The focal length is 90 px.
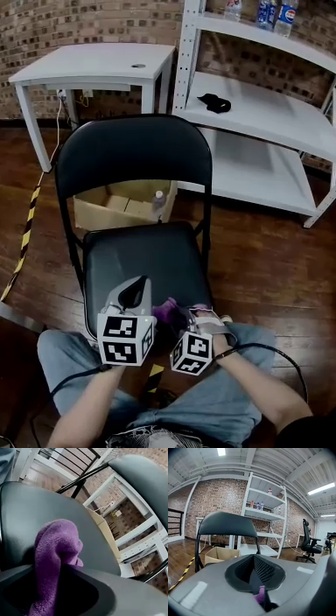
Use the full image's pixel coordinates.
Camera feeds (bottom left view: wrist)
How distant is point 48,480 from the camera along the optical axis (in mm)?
1238

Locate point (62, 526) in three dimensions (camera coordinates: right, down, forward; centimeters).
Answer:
(-2.2, -0.6, 9.3)

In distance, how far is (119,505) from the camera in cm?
158.1

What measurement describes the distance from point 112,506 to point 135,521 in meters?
0.490

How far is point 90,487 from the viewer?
220.5cm

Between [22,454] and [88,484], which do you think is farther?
[88,484]

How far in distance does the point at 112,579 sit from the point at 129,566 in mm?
1312

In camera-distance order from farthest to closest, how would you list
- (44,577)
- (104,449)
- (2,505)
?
(104,449) → (2,505) → (44,577)

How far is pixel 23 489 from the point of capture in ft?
0.590

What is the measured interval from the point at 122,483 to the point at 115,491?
2.481 ft

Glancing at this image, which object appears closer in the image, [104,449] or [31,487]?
[31,487]

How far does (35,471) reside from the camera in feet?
3.620

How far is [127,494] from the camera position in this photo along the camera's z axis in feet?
3.211

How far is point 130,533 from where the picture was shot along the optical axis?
2.733ft

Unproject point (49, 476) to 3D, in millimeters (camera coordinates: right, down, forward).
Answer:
(-578, -1021, 1368)

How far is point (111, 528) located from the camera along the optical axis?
1581 millimetres

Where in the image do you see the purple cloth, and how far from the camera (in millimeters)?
[55, 554], 83 millimeters

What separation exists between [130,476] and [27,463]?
0.975 metres
